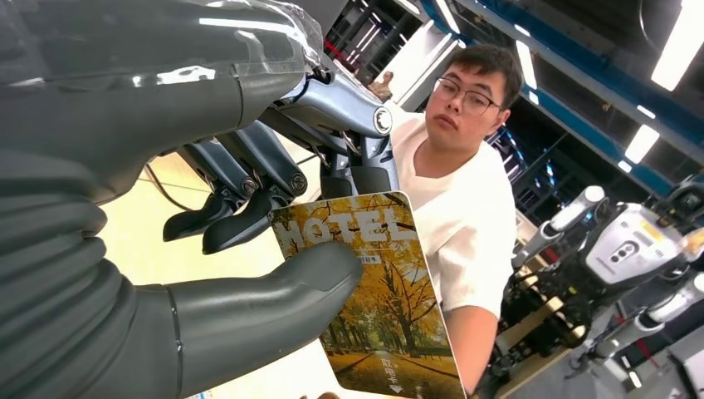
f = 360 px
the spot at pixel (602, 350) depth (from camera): 172.5 centimetres.
